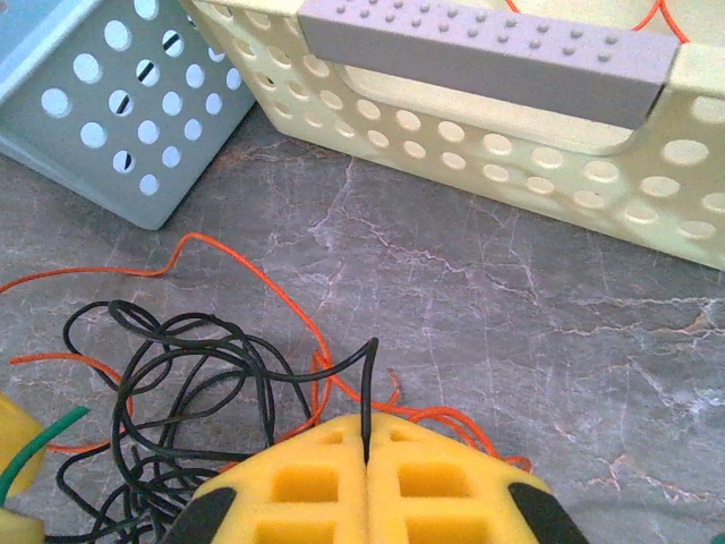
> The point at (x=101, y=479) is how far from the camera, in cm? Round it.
16 cm
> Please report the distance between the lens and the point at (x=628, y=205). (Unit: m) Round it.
0.13 m
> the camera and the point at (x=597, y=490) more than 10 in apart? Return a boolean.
False
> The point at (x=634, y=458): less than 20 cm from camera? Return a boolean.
True
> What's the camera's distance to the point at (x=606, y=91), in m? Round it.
0.08 m
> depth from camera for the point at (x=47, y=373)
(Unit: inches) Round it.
7 in
